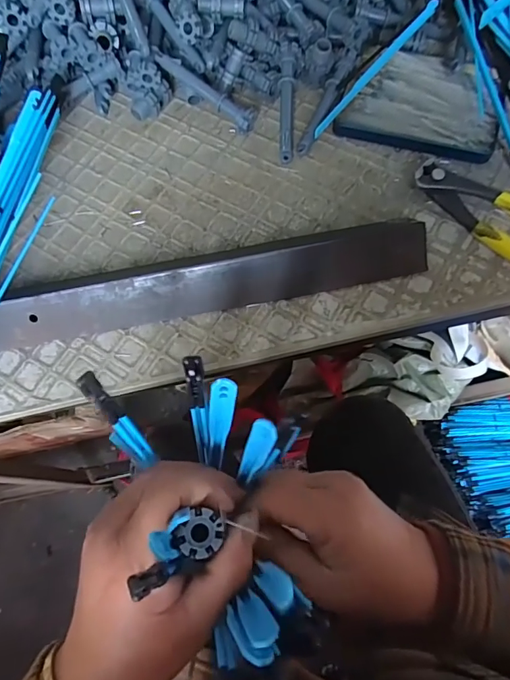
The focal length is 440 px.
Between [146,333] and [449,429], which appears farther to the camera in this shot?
[449,429]

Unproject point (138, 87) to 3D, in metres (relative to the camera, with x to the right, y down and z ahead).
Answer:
(-0.098, -0.212, 0.371)

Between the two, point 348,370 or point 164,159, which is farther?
point 348,370

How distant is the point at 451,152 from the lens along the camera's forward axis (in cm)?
35.8

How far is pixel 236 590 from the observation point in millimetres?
207

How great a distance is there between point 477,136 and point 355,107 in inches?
4.08

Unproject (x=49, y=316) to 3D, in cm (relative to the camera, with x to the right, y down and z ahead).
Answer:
(-14.4, -1.6, 30.8)

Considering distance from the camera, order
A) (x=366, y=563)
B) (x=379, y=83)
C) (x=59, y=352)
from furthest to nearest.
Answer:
(x=379, y=83) → (x=59, y=352) → (x=366, y=563)

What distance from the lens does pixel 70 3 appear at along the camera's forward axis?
345mm

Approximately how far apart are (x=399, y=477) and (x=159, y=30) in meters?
0.49

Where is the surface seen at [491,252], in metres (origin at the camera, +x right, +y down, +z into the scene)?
(0.174, -0.065, 0.327)

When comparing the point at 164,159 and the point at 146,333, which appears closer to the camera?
the point at 146,333

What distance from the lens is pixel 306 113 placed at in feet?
1.25

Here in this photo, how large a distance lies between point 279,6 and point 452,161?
0.650 feet

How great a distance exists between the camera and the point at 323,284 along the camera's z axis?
0.32 metres

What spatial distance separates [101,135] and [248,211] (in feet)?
0.50

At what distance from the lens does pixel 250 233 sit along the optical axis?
0.34 meters

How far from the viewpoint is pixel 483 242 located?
0.33m

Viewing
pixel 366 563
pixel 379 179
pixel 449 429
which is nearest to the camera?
pixel 366 563

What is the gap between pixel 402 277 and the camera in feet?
1.06

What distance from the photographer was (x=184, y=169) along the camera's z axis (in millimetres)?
366

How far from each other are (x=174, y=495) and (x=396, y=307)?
0.20m

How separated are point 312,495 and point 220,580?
0.198ft
